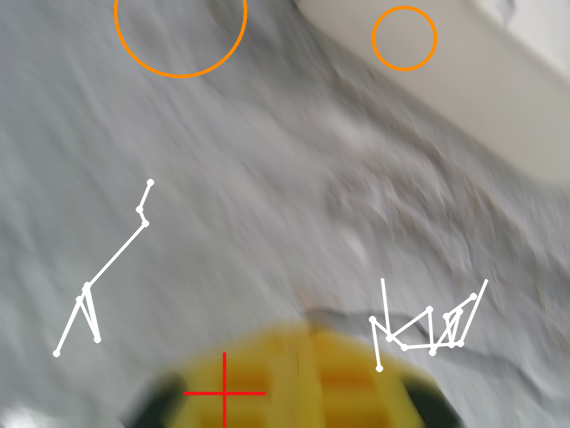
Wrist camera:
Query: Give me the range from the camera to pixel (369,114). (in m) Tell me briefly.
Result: Roughly 0.200 m.
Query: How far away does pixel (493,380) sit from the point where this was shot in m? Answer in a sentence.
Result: The camera is 0.199 m from pixel (493,380).
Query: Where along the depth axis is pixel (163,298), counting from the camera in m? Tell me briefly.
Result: About 0.155 m from the camera.
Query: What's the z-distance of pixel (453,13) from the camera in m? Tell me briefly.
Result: Approximately 0.136 m.
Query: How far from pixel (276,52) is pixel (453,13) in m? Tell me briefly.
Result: 0.089 m
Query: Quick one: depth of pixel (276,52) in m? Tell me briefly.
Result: About 0.189 m.
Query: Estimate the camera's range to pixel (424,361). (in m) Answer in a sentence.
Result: The depth is 0.188 m.
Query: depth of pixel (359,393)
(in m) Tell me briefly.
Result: About 0.060 m.
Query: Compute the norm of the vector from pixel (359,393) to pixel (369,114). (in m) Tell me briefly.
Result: 0.169 m
